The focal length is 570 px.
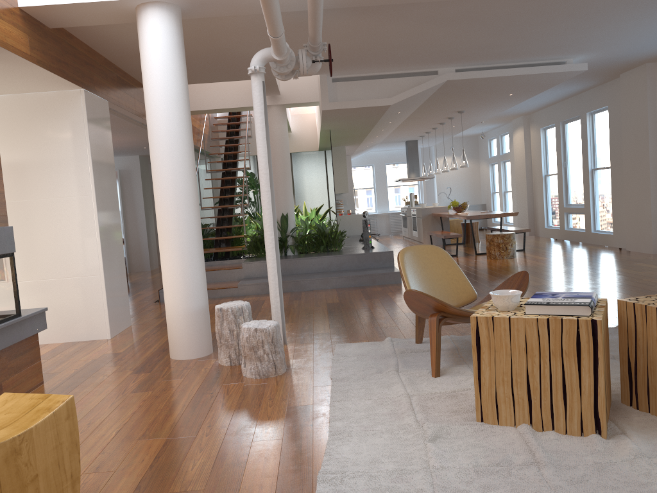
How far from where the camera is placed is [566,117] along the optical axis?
1086 cm

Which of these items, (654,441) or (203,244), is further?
(203,244)

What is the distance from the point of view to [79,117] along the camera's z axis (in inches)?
201

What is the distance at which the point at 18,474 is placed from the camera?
193 centimetres

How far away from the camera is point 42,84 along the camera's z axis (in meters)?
4.80

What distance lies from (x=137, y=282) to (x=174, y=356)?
5.73 meters

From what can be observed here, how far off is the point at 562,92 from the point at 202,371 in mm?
8555

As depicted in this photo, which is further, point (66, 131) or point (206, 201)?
point (206, 201)

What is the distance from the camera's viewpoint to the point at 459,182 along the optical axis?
16713 mm

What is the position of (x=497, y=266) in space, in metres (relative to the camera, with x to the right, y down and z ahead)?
(2.45, 0.28, 8.23)

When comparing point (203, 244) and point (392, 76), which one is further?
point (203, 244)

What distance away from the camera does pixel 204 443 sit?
270 centimetres

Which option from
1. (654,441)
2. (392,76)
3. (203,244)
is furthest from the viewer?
(203,244)

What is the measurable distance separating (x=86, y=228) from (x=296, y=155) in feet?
25.8

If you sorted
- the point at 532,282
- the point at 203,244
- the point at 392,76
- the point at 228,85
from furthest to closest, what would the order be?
1. the point at 203,244
2. the point at 228,85
3. the point at 392,76
4. the point at 532,282

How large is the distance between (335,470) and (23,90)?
4.40 m

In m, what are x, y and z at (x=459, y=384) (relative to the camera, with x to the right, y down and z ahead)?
(0.74, 0.79, 3.24)

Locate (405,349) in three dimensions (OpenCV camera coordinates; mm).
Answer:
(537, 721, 3986)

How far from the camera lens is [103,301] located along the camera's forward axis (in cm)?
523

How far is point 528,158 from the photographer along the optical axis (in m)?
12.8

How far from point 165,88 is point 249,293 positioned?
358 cm

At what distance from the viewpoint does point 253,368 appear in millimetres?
3678

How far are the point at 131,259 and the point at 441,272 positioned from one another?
8968 mm
